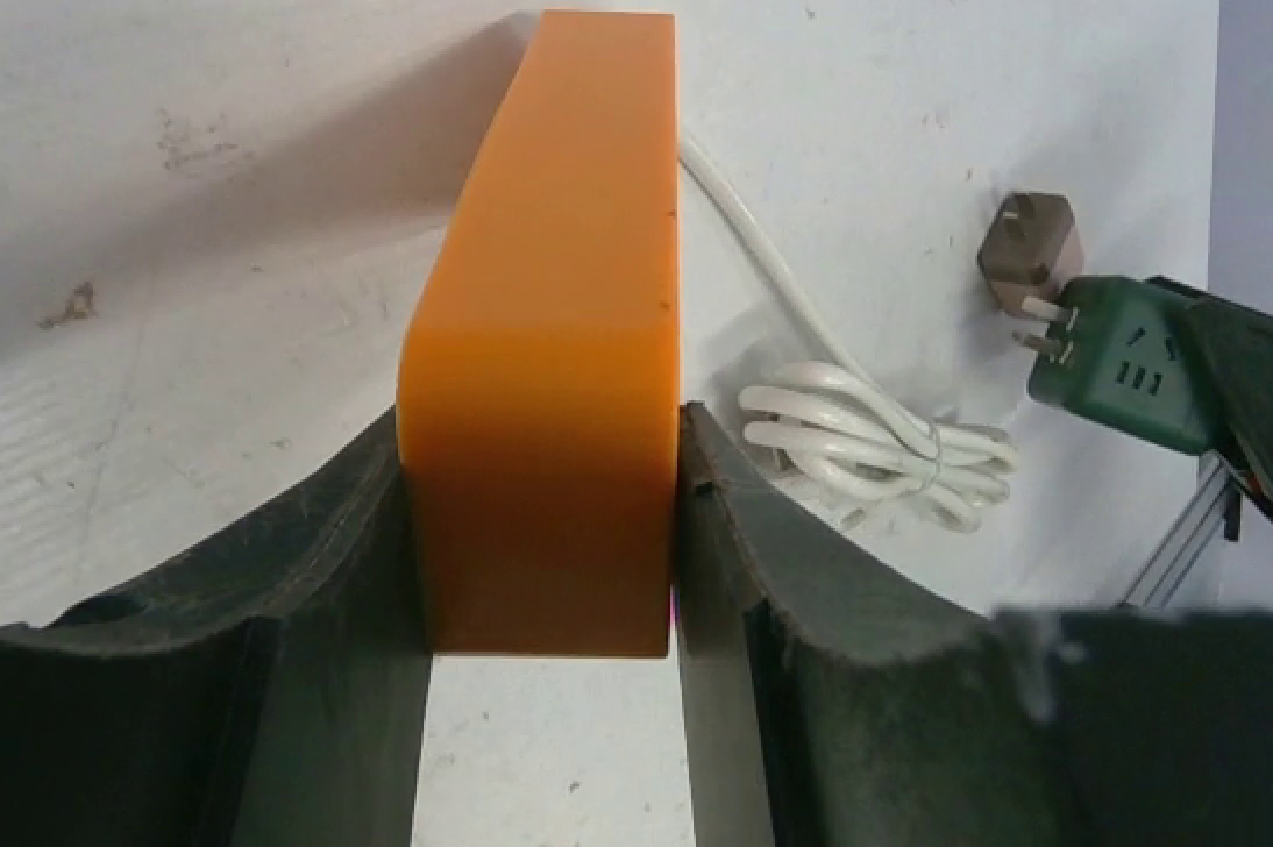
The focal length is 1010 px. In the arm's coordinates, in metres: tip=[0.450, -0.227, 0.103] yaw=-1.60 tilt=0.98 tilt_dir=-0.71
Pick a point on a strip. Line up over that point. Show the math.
Strip: pixel (555, 359)
Going straight down, the gripper lands at: (271, 321)
Gap right in the picture ≈ -0.024 m, ignoring height (the point only appears right of the landing spot because of the viewpoint)
Gap up in the picture ≈ 0.017 m, ignoring height (the point only appears below the landing spot because of the viewpoint)
Picture right, in the arm's axes = (cos(yaw), sin(yaw)) = (cos(-1.60), sin(-1.60)) = (-0.029, -1.000)
Picture up, in the arm's axes = (-sin(yaw), cos(yaw)) = (1.000, -0.029)
Move = gap right × picture right + gap up × picture up = -0.024 × (-0.029, -1.000) + 0.017 × (1.000, -0.029) = (0.018, 0.024) m
Target = tip + move = (0.450, -0.227) + (0.018, 0.024) = (0.468, -0.203) m
Distance to move = √(0.018² + 0.024²) = 0.030 m
Lined up before moving (within 0.02 m)? 0.030 ≥ 0.02, so no
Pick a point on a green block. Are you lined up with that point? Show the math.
Green block: pixel (1125, 368)
Going straight down, the gripper lands at: (271, 321)
Gap right in the picture ≈ 0.308 m
Gap up in the picture ≈ -0.049 m
Picture right, in the arm's axes = (cos(yaw), sin(yaw)) = (cos(-1.60), sin(-1.60)) = (-0.029, -1.000)
Picture up, in the arm's axes = (-sin(yaw), cos(yaw)) = (1.000, -0.029)
Move = gap right × picture right + gap up × picture up = 0.308 × (-0.029, -1.000) + (-0.049) × (1.000, -0.029) = (-0.058, -0.307) m
Target = tip + move = (0.450, -0.227) + (-0.058, -0.307) = (0.392, -0.534) m
Distance to move = √((-0.058)² + (-0.307)²) = 0.312 m
Lined up (within 0.02 m)? 0.312 ≥ 0.02, so no
